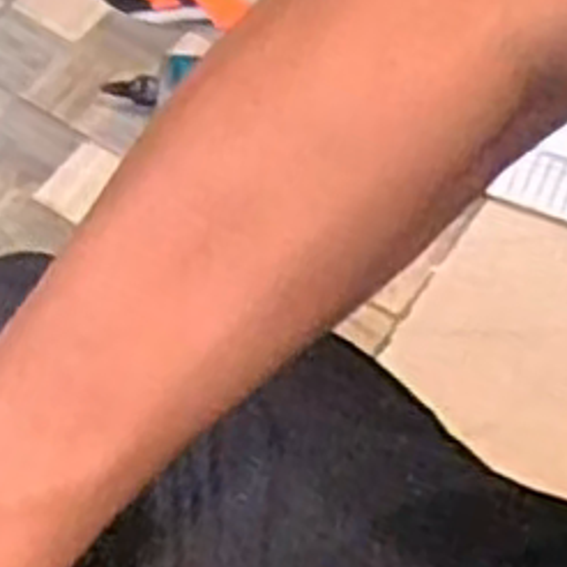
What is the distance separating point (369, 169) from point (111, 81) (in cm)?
72.7

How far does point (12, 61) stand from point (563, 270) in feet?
1.46

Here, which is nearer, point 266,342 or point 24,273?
point 266,342

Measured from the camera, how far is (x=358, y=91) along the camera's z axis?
1.050 feet

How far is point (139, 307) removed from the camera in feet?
1.13

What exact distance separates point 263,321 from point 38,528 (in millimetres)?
78

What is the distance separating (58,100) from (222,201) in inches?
28.65

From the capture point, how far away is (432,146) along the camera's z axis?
0.33 metres

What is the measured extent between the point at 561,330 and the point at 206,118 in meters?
0.66

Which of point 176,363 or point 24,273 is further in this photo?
point 24,273

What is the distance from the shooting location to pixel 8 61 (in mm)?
1063

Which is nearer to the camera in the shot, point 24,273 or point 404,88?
point 404,88

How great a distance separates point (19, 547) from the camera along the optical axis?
35.1 cm

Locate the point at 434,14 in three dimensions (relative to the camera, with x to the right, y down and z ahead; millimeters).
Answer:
(35, -62, 318)

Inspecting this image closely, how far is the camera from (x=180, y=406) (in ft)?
1.14

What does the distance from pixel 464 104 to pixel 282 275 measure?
0.194ft

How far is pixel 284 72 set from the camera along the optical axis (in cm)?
32.7

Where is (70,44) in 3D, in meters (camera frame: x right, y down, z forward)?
(-0.167, -0.188, 1.069)

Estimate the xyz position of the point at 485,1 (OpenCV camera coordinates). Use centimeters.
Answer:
(4.6, -6.4, 31.5)

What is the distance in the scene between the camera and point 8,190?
101.5 centimetres

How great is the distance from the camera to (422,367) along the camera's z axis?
3.038 feet
